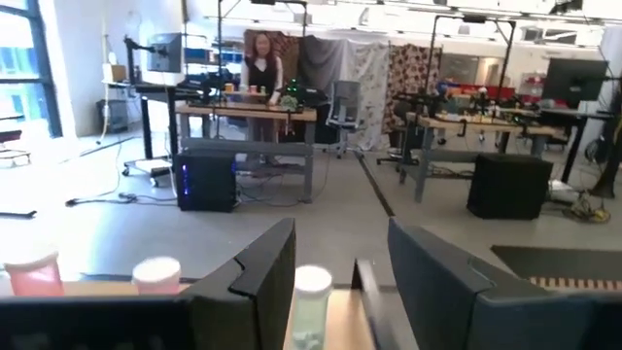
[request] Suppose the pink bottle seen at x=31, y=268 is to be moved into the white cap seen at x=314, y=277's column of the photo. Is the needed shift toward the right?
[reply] yes
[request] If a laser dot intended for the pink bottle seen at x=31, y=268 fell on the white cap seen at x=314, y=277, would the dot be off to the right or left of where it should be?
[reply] right
